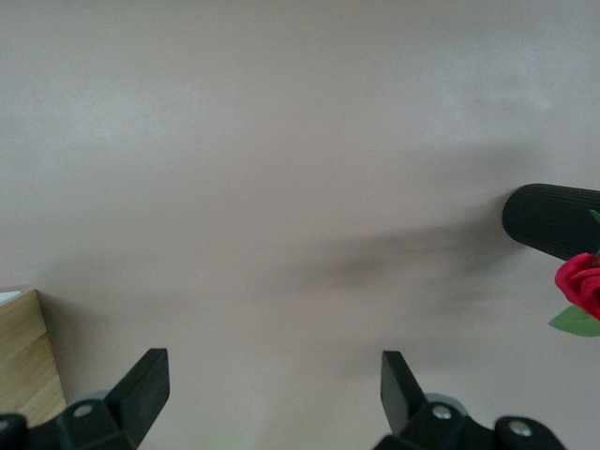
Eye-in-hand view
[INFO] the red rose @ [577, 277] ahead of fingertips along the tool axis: 88 millimeters
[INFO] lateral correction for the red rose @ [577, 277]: Right
